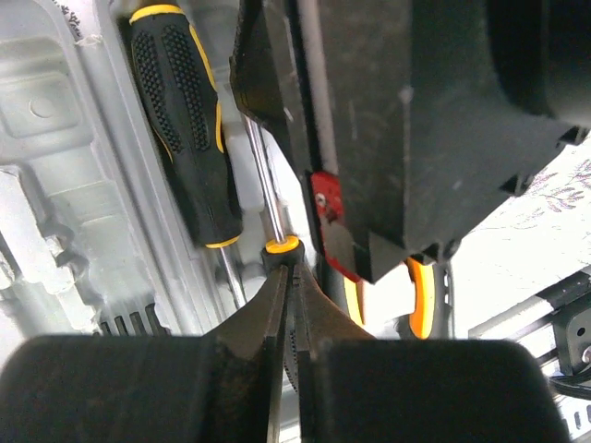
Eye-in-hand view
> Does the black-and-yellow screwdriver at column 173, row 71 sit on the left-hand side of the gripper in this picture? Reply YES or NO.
YES
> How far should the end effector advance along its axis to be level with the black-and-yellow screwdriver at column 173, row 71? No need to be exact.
around 3 centimeters
